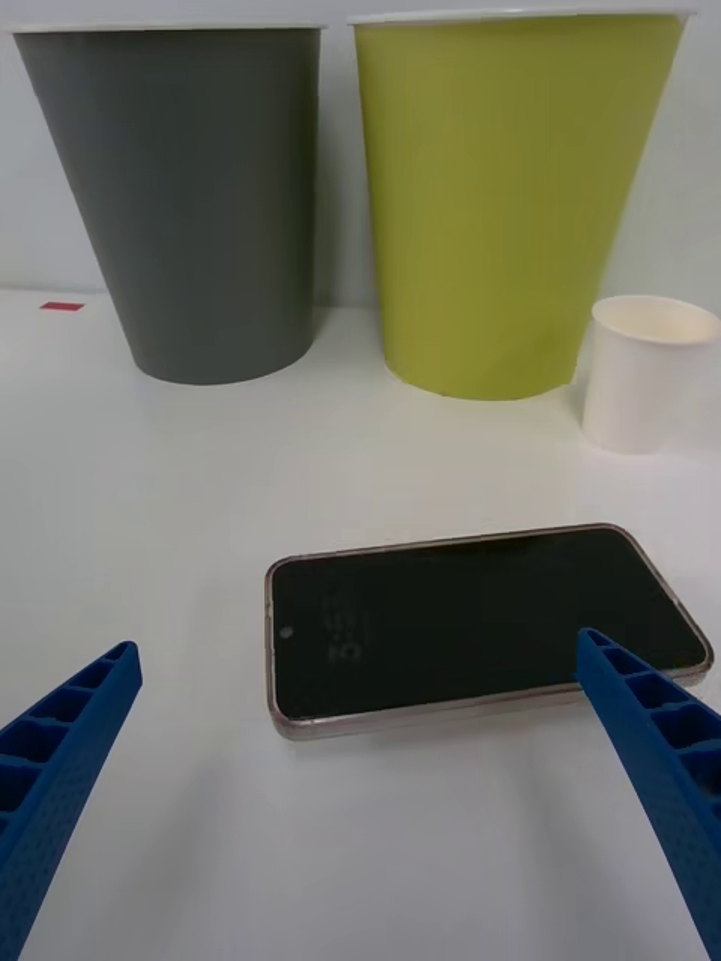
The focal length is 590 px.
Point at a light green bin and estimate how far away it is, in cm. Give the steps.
Pixel: (503, 210)
Edges: (519, 18), (525, 397)
Size in the image = sqrt((525 - 519)^2 + (397 - 18)^2) = 379 px
Actual size ≈ 23.0 cm
Depth = focal length * actual size / size in the image = 590 * 23.0 / 379 = 35.8 cm
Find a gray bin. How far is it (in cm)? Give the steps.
Pixel: (188, 210)
Edges: (167, 29), (167, 380)
Size in the image = 380 - 29 = 351 px
Actual size ≈ 23.1 cm
Depth = focal length * actual size / size in the image = 590 * 23.1 / 351 = 38.8 cm
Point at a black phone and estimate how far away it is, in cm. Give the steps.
Pixel: (472, 623)
Edges: (266, 652), (677, 597)
Size in the image = sqrt((677 - 266)^2 + (652 - 597)^2) = 415 px
Actual size ≈ 16.4 cm
Depth = focal length * actual size / size in the image = 590 * 16.4 / 415 = 23.3 cm
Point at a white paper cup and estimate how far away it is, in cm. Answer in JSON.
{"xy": [646, 374], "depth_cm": 33.6}
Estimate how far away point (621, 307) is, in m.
0.373
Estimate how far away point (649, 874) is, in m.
0.191
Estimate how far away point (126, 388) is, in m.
0.466
